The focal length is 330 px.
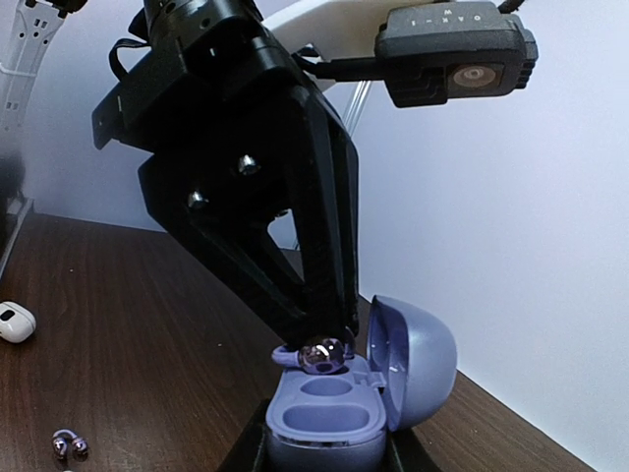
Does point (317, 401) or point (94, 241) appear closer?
point (317, 401)

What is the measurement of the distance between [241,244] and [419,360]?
7.7 centimetres

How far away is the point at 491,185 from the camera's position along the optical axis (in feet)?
1.972

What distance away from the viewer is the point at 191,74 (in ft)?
0.241

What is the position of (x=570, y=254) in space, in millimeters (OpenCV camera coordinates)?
(441, 36, 470)

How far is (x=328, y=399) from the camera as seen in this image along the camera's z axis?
0.230ft

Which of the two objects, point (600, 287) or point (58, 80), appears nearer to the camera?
point (600, 287)

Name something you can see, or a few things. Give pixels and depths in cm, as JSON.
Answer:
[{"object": "case", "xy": [329, 418], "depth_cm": 6.6}, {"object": "dark purple earbud", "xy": [324, 356], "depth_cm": 9.0}]

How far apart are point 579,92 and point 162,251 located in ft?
2.819

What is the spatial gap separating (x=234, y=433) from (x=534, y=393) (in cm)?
51.6

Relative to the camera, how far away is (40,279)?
1.089 ft

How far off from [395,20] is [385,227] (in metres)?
0.714

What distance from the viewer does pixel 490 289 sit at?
0.573 meters

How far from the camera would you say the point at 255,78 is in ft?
0.259

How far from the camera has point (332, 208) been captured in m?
0.096

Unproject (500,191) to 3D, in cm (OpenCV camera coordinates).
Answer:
(35.7, -8.3, 58.6)

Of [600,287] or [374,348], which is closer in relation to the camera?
[374,348]

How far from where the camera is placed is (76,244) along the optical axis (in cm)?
45.4
